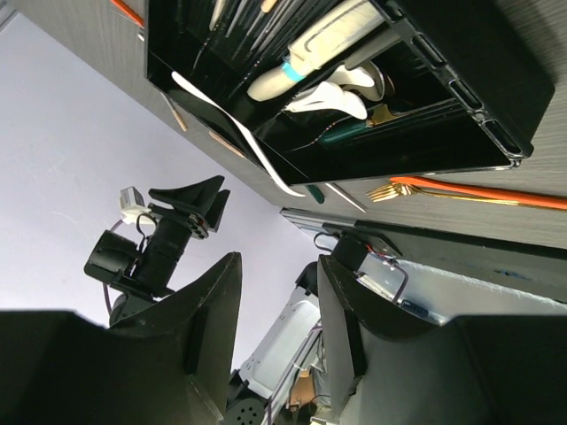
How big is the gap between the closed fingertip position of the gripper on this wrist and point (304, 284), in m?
0.508

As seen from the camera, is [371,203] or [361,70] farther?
[371,203]

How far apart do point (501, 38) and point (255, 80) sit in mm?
223

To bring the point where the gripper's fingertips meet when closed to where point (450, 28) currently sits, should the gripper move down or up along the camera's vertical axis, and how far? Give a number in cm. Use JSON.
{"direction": "up", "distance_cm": 9.6}

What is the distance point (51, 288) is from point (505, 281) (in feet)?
2.762

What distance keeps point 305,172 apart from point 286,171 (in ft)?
0.138

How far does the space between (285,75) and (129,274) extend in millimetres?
392

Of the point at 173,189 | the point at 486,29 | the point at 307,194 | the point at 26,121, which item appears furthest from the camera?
the point at 26,121

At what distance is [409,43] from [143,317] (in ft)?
0.475

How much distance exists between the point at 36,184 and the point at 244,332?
0.600 metres

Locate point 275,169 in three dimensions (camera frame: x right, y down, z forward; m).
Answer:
(-0.011, -0.054, 0.435)

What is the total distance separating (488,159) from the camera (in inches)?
7.25

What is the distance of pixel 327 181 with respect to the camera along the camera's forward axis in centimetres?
35.3

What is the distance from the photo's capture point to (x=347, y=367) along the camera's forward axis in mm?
77

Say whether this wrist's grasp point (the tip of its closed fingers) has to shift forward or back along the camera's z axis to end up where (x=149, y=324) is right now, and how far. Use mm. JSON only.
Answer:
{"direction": "back", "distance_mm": 82}

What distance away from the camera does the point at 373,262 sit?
2.635 feet

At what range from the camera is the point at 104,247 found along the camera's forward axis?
1.639ft

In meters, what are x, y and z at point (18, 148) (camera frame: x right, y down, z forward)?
(-0.537, -0.129, 0.691)

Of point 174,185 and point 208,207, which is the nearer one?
point 208,207

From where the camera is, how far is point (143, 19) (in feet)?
1.268

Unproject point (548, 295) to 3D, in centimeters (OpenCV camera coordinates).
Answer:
(31.6, 9.9, 41.0)

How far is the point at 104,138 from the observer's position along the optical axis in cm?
75.2

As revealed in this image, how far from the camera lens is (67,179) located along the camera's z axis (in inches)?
28.77

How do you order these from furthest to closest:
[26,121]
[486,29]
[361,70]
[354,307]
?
[26,121], [361,70], [486,29], [354,307]

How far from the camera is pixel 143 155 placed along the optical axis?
2.589 ft

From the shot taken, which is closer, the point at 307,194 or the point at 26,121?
the point at 307,194

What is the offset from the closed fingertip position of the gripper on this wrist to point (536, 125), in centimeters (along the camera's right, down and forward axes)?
(12.9, -6.2, 2.3)
